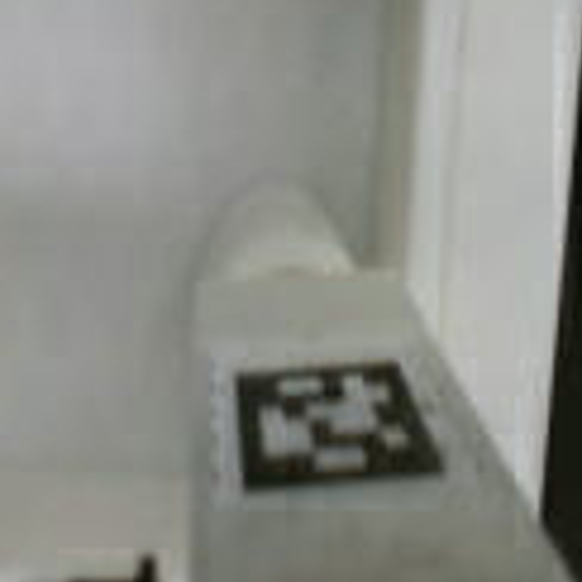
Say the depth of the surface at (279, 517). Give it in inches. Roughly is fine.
3 in
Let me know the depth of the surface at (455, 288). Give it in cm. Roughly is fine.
13 cm
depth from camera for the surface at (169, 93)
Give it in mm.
143 mm
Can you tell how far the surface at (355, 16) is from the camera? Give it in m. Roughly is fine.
0.15 m
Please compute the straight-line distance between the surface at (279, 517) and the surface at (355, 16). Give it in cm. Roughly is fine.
8 cm
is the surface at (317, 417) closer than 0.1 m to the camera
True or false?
true
